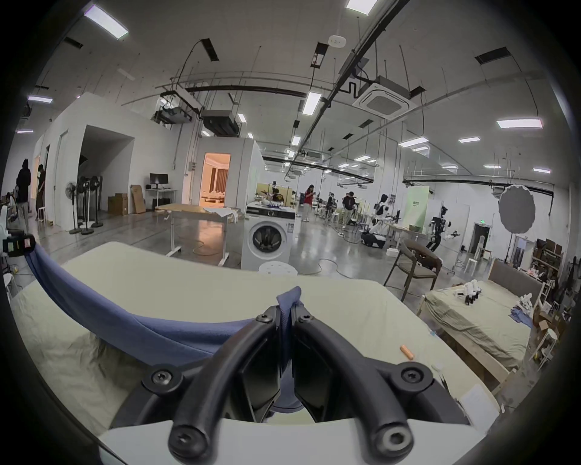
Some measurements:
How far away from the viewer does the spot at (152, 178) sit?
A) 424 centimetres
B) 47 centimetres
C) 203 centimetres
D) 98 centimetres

A) 424 centimetres

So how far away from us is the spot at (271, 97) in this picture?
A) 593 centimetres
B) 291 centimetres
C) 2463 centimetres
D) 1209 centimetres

A) 593 centimetres

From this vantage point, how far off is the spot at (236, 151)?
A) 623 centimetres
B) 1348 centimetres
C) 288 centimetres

A) 623 centimetres

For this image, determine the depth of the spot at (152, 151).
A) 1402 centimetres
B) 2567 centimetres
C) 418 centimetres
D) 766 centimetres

C) 418 centimetres

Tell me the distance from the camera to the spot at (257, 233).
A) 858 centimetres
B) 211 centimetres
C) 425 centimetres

B) 211 centimetres

